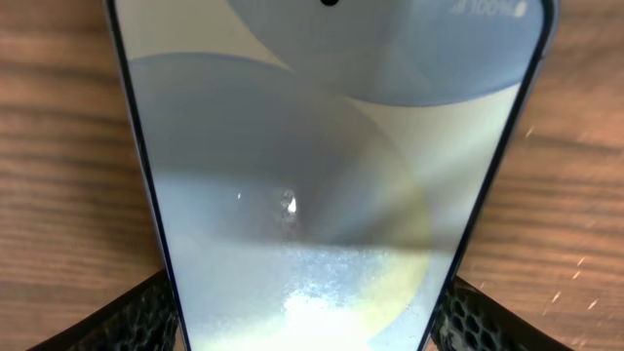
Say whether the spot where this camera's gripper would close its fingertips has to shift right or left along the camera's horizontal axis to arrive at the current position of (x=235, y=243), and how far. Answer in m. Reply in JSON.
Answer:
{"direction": "left", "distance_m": 0.017}

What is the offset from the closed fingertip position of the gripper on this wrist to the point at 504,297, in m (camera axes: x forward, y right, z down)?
(0.003, 0.061, 0.004)

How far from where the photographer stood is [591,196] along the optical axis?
0.08m

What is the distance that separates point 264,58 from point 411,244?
0.05 metres

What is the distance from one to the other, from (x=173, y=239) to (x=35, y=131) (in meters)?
0.04

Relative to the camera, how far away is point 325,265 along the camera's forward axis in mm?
78

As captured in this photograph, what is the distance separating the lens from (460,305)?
0.08m

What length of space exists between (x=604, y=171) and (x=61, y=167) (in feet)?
0.43

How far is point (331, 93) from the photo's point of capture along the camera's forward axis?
5.8 centimetres

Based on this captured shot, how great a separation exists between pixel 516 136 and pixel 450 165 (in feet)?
0.07

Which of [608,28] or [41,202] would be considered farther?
[41,202]

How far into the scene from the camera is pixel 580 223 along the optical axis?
0.273 feet

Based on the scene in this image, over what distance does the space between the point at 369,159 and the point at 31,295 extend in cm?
11.7

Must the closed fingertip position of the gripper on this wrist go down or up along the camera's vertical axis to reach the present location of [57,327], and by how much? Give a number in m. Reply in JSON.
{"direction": "down", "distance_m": 0.019}

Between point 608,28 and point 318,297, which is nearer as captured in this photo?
point 608,28

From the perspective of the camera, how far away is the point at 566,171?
7.5 centimetres

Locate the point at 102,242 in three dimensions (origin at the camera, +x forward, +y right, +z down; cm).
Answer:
(8.9, -6.0, 1.9)

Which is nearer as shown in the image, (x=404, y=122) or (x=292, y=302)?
(x=404, y=122)

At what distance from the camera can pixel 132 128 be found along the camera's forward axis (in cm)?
7.1

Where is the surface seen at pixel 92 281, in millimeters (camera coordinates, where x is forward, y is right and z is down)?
(97, -69, 33)

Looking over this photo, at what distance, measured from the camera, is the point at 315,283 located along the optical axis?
0.08m

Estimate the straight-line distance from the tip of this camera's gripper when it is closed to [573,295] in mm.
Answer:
82

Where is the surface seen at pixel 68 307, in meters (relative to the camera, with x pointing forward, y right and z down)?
(0.104, -0.081, 0.044)

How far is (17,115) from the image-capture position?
0.07 m
